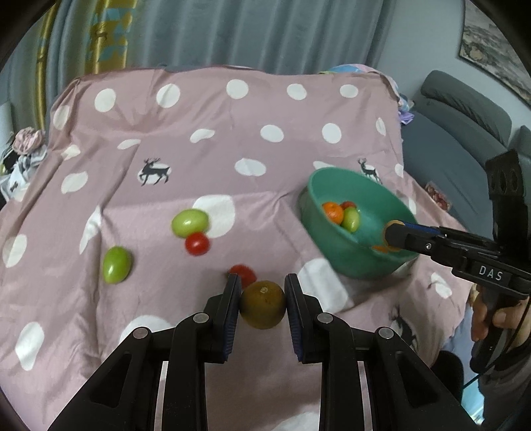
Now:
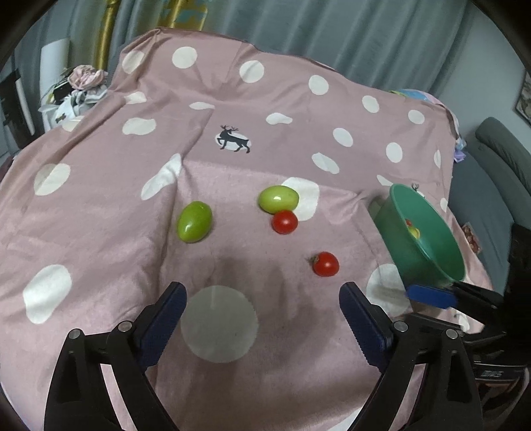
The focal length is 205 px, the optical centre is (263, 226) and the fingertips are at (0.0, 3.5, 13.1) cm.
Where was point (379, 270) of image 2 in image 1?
[305, 269]
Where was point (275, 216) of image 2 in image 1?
[187, 240]
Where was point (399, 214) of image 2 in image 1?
[315, 203]
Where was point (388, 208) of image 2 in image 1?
[307, 198]
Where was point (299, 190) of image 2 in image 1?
[210, 208]
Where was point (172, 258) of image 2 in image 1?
[104, 299]
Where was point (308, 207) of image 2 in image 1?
[225, 221]
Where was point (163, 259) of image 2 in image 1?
[97, 302]
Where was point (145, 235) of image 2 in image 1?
[79, 286]
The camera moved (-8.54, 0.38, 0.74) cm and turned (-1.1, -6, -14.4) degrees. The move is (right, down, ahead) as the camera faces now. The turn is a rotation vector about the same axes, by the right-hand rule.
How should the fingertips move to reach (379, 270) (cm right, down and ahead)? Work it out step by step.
Match in image 1: (305, 269)
Lens distortion: too large to triangulate
Depth by eye ~ 22.5 cm
Right of the camera ~ 14.6 cm
Down from the camera ~ 5.6 cm
From the fingertips = (right, down, depth) - fingertips = (14.6, 5.6, 22.5) - (0.0, 3.5, 13.1) = (14.6, 2.1, 9.4) cm
Would closing now pinch that exact spot? no
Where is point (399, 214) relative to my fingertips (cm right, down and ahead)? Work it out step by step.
Match in image 1: (315, 203)
Lens distortion: too large to triangulate
Depth by eye ~ 22.6 cm
Right of the camera ~ 17.8 cm
Down from the camera ~ -1.6 cm
From the fingertips = (right, down, depth) - fingertips = (17.8, -1.6, 22.6) - (0.0, 3.5, 13.1) = (17.8, -5.1, 9.5) cm
Would closing now pinch that exact spot? no
